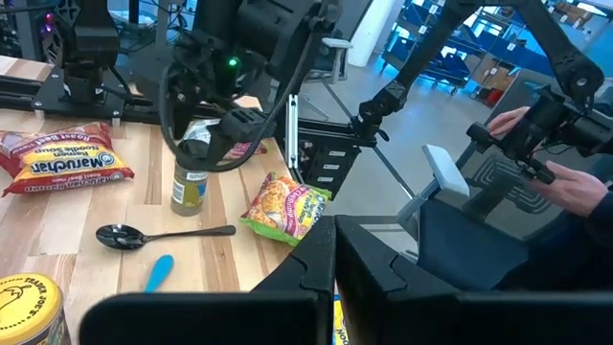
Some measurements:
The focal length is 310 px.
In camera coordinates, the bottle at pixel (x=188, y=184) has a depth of 41 cm.
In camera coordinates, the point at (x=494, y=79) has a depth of 484 cm.
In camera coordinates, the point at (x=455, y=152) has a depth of 345 cm.
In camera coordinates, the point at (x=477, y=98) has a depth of 529 cm.
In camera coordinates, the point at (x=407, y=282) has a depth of 6 cm.
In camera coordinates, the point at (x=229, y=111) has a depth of 32 cm.
